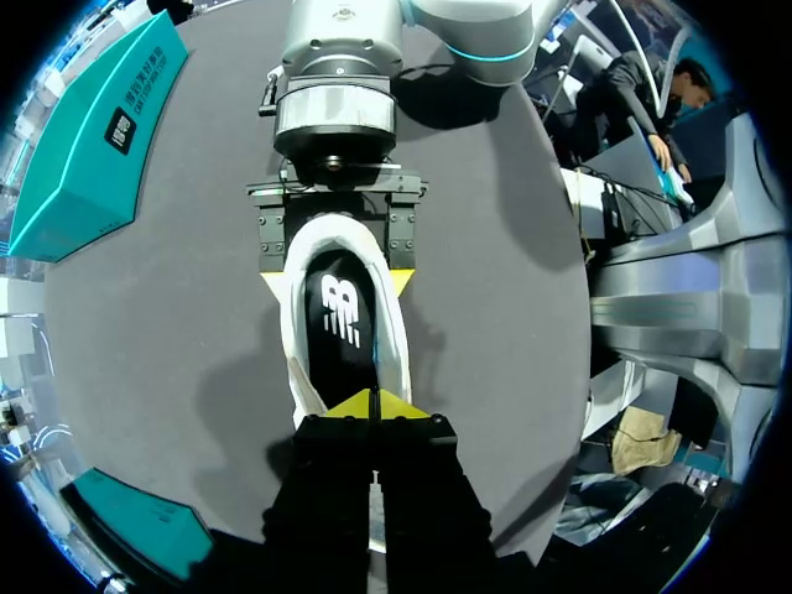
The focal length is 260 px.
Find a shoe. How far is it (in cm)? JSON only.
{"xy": [342, 324], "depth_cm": 20.9}
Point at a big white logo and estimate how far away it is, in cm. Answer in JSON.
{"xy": [339, 296], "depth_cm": 20.9}
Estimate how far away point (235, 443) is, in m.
0.223
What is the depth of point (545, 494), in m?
0.282
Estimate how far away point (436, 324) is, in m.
0.263
